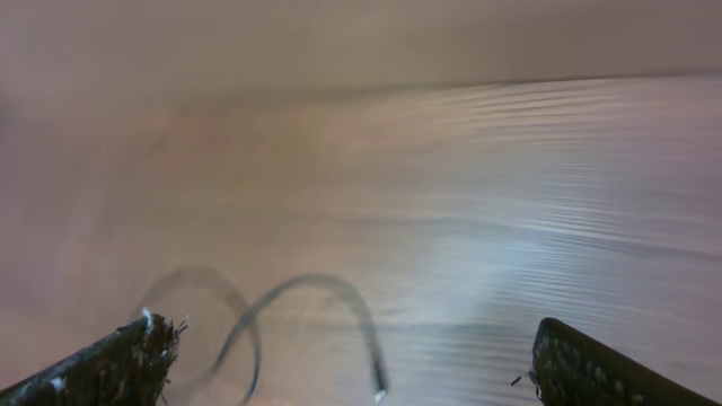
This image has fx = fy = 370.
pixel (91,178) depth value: 64.1 cm.
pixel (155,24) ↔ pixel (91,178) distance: 38.9 cm.
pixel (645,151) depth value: 33.9 cm.
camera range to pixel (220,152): 54.1 cm.
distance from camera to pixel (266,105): 52.7 cm.
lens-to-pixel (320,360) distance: 40.0 cm.
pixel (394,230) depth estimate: 41.0 cm.
